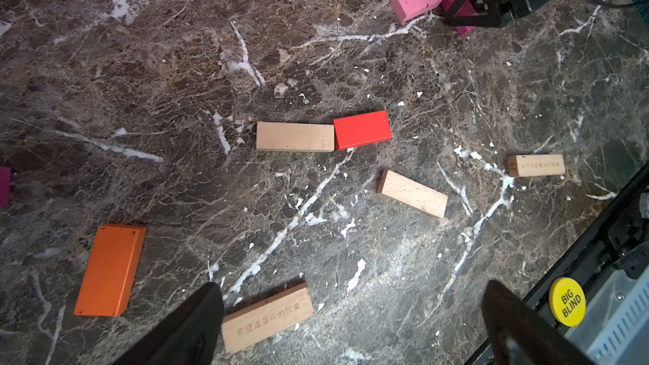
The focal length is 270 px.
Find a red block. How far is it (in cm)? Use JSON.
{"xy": [365, 128], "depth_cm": 28.1}
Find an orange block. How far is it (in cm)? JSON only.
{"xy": [116, 249], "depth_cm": 20.9}
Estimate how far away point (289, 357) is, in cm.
24.1
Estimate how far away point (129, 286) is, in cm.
21.4
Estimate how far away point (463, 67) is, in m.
0.346
